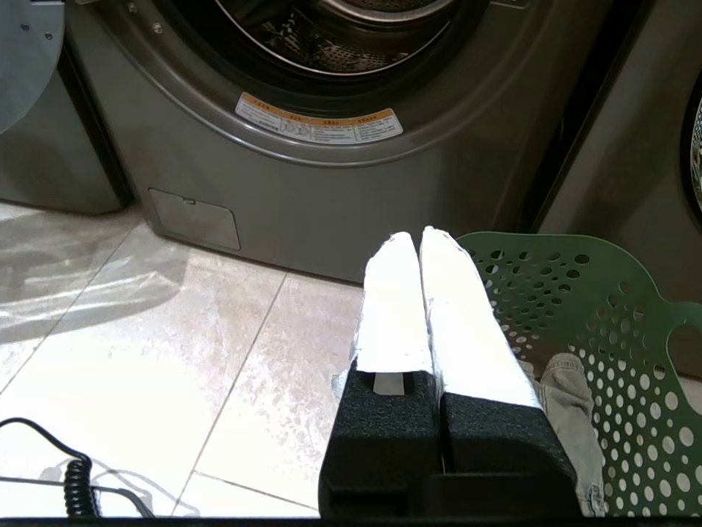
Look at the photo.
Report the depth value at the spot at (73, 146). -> The spot at (73, 146) appears at a camera distance of 86.6 centimeters.
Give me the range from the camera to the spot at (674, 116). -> From the lens, the spot at (674, 116) is about 50.8 centimeters away.
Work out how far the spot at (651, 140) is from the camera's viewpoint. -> The depth at the spot at (651, 140) is 53.9 centimeters.
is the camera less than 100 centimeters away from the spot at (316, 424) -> yes
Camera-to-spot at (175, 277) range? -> The depth at the spot at (175, 277) is 93.6 centimeters.
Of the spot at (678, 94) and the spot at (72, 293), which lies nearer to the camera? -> Depth-wise, of the spot at (678, 94) and the spot at (72, 293), the nearer is the spot at (678, 94).
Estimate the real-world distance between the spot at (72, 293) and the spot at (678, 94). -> As the crow flies, the spot at (72, 293) to the spot at (678, 94) is 99.3 centimeters.
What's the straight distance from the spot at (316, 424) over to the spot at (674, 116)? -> distance from the spot at (316, 424) to the spot at (674, 116) is roughly 64.9 centimeters
